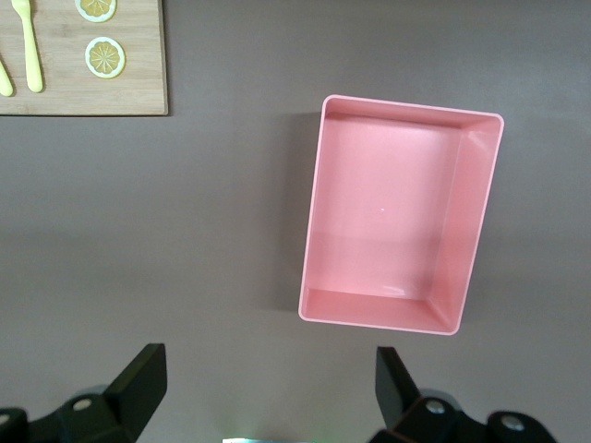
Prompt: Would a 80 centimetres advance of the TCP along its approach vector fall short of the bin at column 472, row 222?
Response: no

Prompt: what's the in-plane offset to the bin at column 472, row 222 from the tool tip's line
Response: 26.8 centimetres to the right, 1.9 centimetres up

